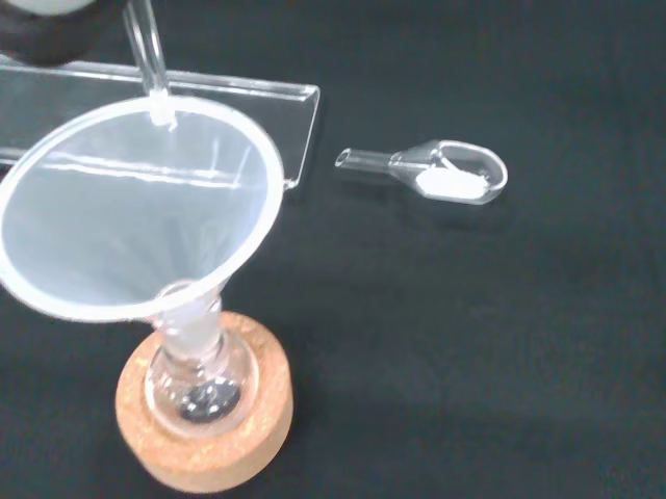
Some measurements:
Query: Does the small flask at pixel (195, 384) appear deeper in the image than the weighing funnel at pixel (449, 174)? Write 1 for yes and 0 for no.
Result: 0
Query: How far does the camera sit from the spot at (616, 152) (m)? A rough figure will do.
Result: 0.43 metres
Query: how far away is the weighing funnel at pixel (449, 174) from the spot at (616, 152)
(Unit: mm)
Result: 122 millimetres
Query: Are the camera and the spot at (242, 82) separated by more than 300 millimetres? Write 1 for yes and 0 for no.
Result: 1
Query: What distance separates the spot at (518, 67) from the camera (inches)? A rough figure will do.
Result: 19 inches
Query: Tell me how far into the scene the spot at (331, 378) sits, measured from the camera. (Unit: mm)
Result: 329 millimetres
